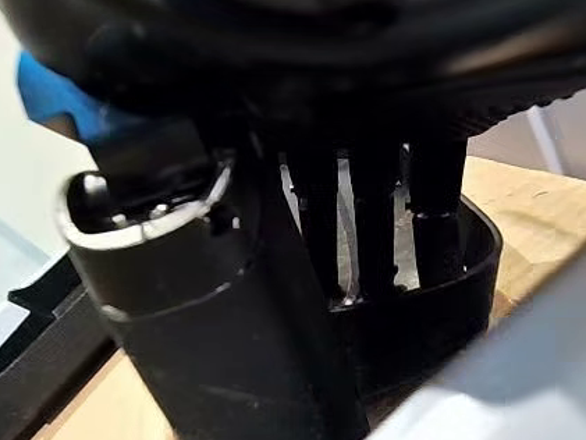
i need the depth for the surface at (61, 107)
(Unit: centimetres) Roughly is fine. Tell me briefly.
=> Depth: 6 centimetres.
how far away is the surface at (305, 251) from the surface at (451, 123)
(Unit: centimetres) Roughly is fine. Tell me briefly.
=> Around 3 centimetres.
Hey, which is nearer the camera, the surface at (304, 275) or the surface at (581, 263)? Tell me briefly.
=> The surface at (304, 275) is closest.
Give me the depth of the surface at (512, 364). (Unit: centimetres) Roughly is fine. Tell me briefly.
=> I'd say 8 centimetres.
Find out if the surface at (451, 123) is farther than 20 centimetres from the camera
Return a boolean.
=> False
